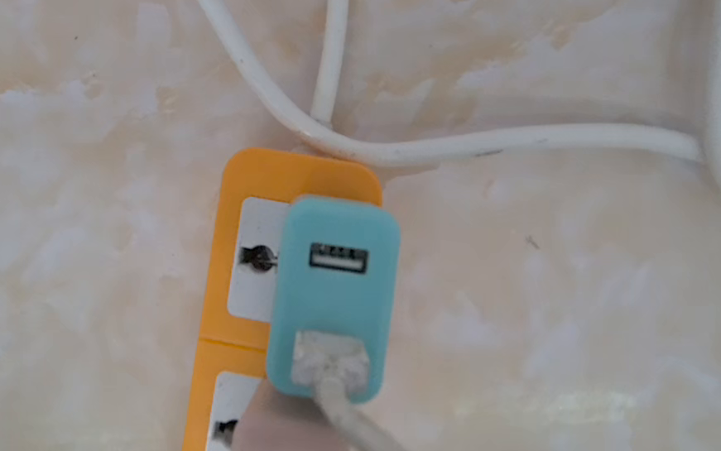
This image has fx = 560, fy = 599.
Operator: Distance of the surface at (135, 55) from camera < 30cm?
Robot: Yep
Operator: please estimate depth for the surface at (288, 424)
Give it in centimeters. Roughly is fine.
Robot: 12
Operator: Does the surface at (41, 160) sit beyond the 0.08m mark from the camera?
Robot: Yep
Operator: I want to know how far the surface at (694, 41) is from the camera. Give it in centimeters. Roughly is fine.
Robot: 20
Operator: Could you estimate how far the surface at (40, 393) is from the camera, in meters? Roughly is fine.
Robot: 0.19
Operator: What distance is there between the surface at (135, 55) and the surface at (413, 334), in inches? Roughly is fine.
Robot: 5
